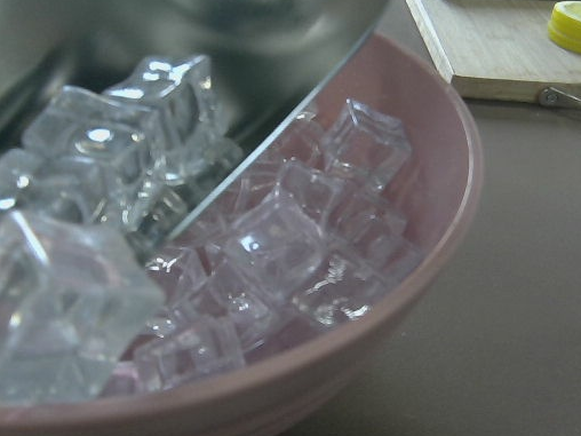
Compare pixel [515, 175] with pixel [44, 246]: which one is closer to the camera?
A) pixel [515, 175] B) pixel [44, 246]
B)
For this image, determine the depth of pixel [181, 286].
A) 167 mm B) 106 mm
A)
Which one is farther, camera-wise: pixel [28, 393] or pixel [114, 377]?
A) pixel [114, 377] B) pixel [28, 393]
A)
